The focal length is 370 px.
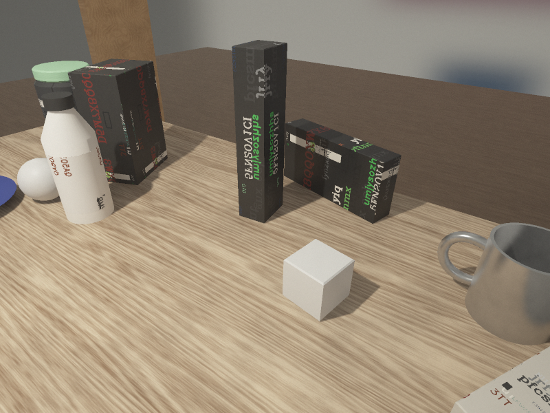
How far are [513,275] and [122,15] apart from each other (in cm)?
149.4

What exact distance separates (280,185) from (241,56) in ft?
0.551

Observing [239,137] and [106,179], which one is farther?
[106,179]

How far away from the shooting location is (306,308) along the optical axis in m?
0.337

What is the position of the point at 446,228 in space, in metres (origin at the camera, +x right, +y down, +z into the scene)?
(0.212, 0.028, 0.458)

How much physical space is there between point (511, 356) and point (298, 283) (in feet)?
0.601

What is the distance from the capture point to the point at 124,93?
1.584ft

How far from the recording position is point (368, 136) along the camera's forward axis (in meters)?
2.711

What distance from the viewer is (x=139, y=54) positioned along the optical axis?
1456 mm

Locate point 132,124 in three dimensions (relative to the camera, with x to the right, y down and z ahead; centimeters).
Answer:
(-19.6, -11.3, 50.8)

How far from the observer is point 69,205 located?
1.453ft

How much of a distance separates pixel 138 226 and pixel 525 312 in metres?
0.405

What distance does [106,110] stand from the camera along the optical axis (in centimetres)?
48.8

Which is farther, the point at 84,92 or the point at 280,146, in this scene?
the point at 84,92

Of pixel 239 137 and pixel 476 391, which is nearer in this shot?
pixel 476 391

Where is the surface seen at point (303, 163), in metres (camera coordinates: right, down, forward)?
(0.041, -0.061, 0.527)

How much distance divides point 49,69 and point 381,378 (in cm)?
53.0

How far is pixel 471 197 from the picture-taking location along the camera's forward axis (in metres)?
1.978

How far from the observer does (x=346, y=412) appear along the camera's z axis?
263mm

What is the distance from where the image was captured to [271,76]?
38.1cm

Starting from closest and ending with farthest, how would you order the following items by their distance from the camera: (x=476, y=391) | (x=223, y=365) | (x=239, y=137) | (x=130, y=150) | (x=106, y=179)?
(x=476, y=391) → (x=223, y=365) → (x=239, y=137) → (x=106, y=179) → (x=130, y=150)

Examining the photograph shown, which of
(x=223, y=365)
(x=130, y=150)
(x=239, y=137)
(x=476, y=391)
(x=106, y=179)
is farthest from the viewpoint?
(x=130, y=150)

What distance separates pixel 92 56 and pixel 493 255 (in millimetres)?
1445
